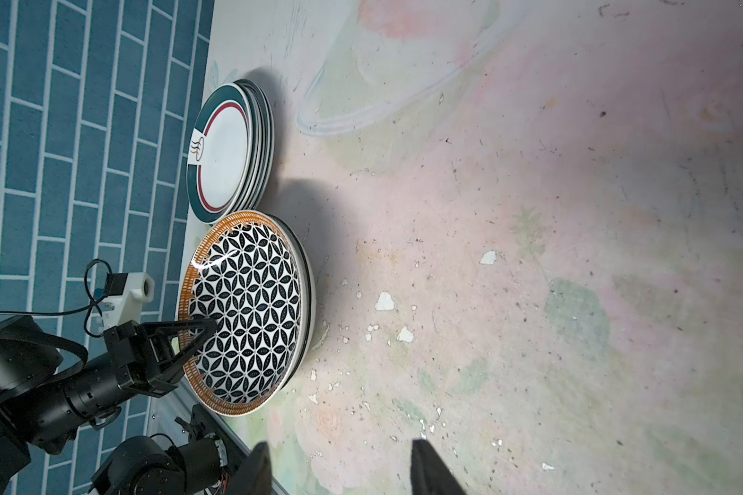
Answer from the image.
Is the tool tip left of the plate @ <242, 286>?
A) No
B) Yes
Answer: A) No
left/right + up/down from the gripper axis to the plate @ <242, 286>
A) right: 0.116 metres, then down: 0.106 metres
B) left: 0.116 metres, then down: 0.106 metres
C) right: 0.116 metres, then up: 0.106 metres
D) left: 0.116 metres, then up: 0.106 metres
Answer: B) left: 0.116 metres, then down: 0.106 metres
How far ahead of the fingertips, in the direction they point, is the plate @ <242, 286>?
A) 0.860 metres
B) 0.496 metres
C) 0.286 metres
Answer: C) 0.286 metres
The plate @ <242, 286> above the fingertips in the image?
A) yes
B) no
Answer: A) yes
